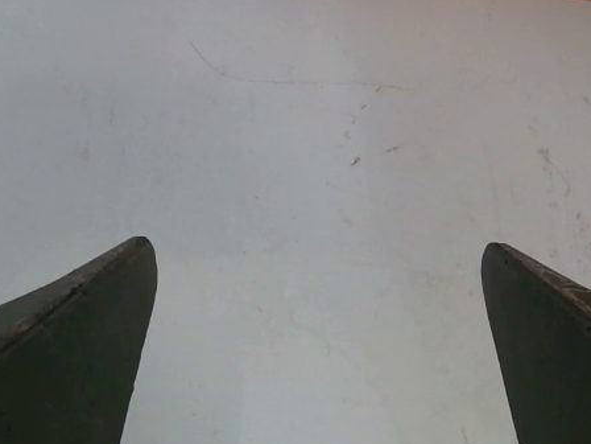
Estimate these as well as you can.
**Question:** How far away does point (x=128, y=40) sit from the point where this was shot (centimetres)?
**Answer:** about 38.5 cm

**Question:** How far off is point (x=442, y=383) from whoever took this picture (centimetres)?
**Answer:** about 35.9 cm

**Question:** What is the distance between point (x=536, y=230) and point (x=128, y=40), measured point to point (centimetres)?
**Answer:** about 31.6 cm

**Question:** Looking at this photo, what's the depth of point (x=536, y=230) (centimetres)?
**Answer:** about 40.1 cm

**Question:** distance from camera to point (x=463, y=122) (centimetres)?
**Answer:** about 41.6 cm

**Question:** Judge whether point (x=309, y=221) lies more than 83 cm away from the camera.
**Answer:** nope

